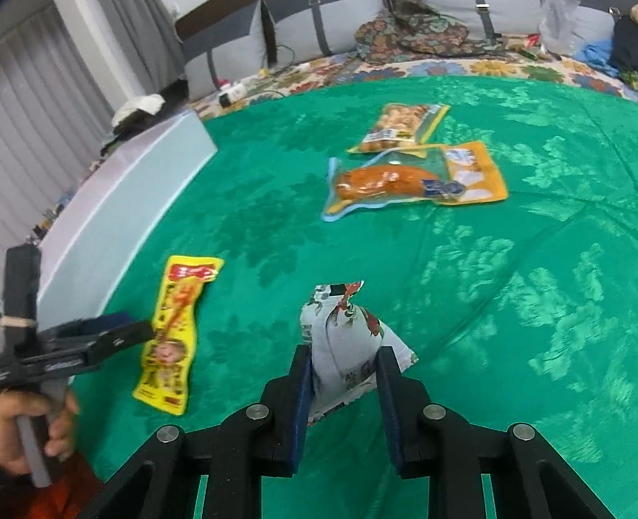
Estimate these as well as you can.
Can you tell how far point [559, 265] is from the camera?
It's 17.3 cm away.

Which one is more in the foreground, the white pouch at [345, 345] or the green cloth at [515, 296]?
The white pouch is in front.

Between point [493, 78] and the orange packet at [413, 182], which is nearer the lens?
The orange packet at [413, 182], I think.

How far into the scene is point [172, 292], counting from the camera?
The depth is 28.1 cm.

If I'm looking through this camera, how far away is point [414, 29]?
Estimated at 84.7 cm.

